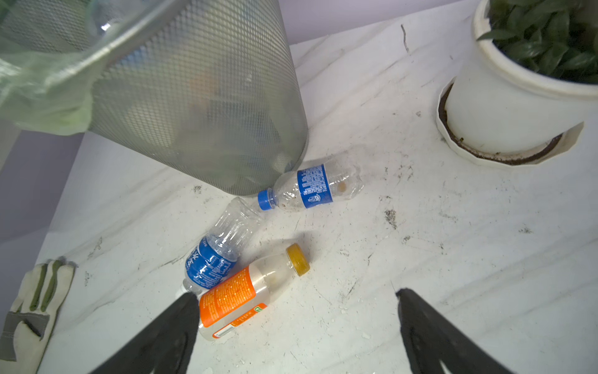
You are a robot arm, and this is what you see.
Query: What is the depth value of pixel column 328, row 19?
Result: ~0.455m.
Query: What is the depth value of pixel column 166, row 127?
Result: ~0.171m.
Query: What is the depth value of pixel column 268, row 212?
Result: ~0.364m.
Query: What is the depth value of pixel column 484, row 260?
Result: ~0.265m.
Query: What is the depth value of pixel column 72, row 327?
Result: ~0.392m.
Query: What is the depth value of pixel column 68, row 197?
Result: ~0.518m.
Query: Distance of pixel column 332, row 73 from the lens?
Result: ~0.424m.
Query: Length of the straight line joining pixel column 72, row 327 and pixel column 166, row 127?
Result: ~0.485m.
